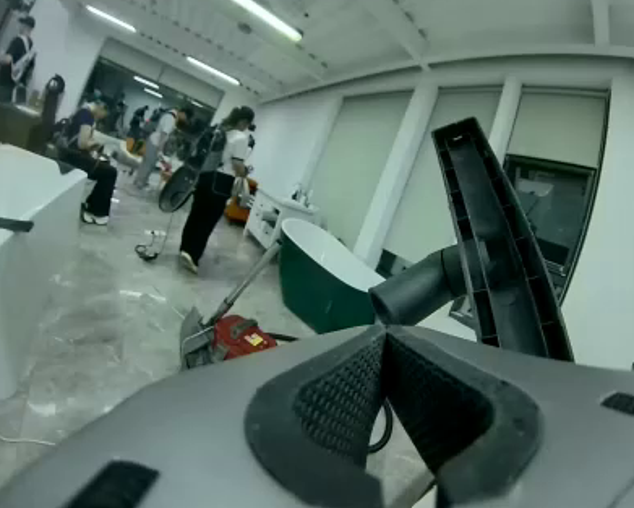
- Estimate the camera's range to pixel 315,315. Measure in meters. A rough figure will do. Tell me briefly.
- About 2.0 m.
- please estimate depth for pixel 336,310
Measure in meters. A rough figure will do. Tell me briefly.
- 1.8 m or so.
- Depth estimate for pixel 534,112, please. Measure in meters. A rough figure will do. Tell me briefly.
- Depth: 1.3 m.
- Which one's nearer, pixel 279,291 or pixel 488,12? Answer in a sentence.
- Pixel 488,12 is the nearer one.
